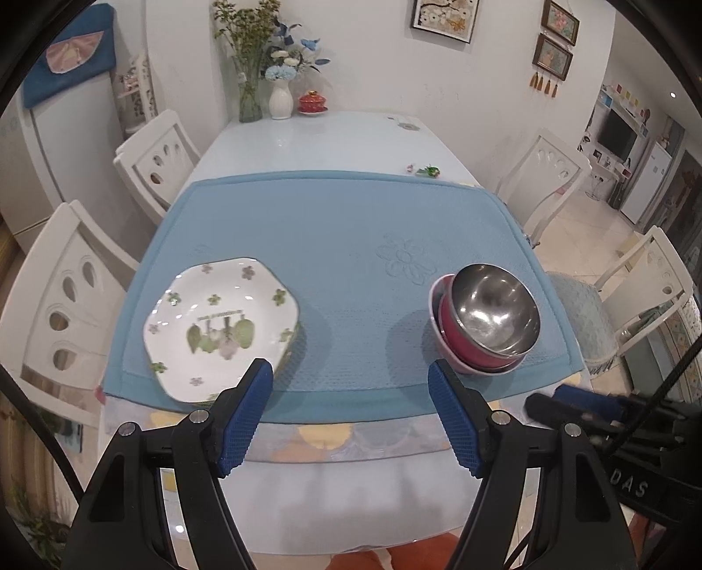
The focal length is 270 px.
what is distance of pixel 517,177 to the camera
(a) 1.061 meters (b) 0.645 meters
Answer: (a) 1.061 meters
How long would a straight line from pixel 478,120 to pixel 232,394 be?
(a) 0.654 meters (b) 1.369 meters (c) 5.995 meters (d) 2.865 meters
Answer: (b) 1.369 meters
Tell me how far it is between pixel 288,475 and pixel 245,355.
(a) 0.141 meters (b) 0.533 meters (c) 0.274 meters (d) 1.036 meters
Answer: (a) 0.141 meters
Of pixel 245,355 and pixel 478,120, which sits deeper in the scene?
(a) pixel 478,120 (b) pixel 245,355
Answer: (a) pixel 478,120
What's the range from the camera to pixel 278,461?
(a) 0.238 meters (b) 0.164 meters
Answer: (a) 0.238 meters
